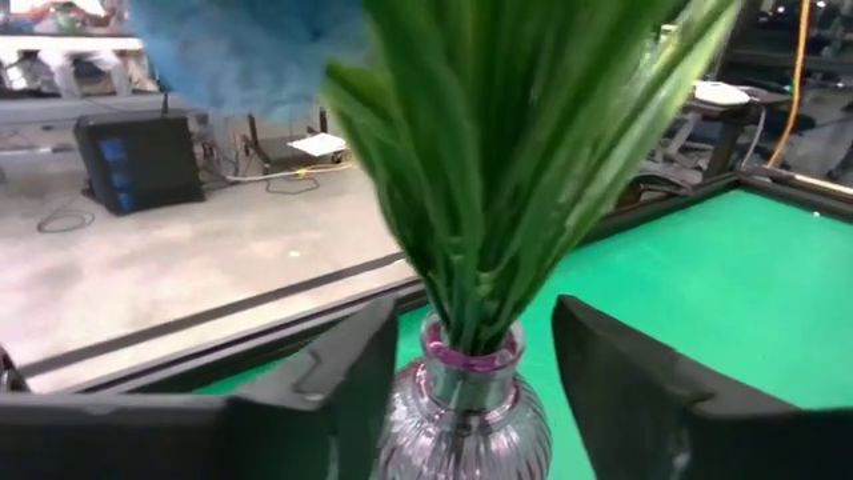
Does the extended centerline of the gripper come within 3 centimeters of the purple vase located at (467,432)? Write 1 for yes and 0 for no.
0
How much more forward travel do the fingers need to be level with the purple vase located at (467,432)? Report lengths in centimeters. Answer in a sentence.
The fingertips would draw level with the purple vase located at (467,432) after a forward move of 0.5 centimeters.
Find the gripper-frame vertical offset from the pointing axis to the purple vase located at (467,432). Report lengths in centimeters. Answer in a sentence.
The TCP, moving up or down in the gripper frame to center on the purple vase located at (467,432), needs to go 4.2 centimeters down.
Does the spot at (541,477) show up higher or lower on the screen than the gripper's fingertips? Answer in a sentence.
The spot at (541,477) is lower in the picture.
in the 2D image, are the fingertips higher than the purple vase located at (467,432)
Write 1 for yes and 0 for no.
1.
